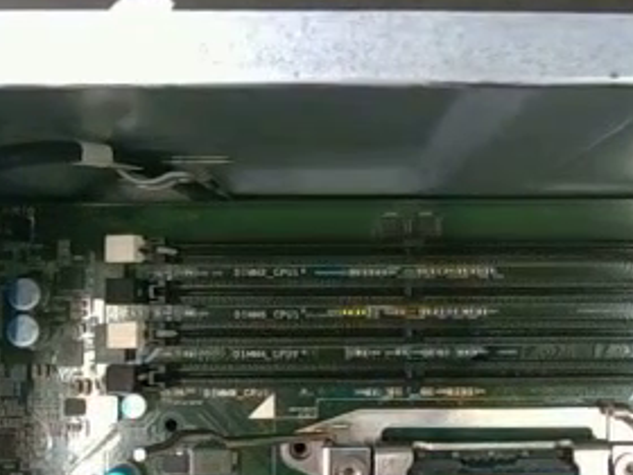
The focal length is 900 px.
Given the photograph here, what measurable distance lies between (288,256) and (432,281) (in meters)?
0.037

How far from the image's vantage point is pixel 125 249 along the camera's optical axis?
209mm

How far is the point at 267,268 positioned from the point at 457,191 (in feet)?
0.166

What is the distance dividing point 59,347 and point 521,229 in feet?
0.392

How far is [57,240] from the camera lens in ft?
0.746

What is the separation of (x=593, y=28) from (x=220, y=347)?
0.159 m

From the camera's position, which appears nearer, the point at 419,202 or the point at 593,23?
the point at 593,23

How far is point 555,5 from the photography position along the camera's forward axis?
80 millimetres

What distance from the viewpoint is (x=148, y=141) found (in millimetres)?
183

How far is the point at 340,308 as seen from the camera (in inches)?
8.84

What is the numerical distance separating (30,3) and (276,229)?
14.9 cm

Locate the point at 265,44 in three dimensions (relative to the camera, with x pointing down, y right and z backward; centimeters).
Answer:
(-1.7, -0.4, -8.0)

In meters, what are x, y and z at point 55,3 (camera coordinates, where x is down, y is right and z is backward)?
(-0.020, -0.023, -0.080)

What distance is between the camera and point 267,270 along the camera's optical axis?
22.5 cm

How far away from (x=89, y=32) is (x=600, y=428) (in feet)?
0.593

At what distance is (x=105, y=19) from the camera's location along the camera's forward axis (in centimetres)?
8.0

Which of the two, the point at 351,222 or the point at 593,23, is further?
the point at 351,222

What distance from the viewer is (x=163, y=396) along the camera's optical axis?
224 millimetres

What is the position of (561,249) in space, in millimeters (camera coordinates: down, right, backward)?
(3, 62, -225)

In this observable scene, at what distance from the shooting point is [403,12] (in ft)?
0.261

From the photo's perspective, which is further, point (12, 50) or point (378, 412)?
point (378, 412)
